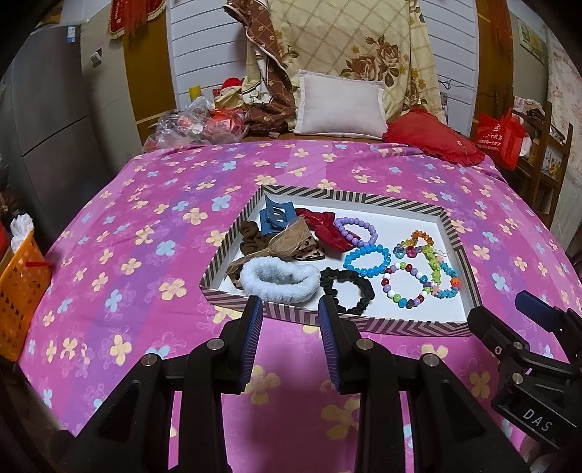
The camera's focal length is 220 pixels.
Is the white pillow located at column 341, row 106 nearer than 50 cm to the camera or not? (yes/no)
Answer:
no
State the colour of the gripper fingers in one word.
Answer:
Black
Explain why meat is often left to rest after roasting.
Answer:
Resting lets the juices settle back into the meat so that fewer run out when it is cut.
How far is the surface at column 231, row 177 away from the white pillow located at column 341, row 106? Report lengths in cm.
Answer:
approximately 63.5 cm
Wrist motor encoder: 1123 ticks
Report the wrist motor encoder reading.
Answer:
The wrist motor encoder reads 1123 ticks.
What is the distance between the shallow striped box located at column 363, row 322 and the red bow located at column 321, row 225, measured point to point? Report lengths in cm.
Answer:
approximately 13.8 cm
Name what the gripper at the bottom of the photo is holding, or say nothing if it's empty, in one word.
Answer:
Nothing
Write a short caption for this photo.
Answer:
A shallow tray of scrunchies and beaded bracelets sits on a bed with a floral cover.
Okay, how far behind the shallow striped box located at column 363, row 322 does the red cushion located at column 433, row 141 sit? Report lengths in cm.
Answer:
approximately 42.6 cm
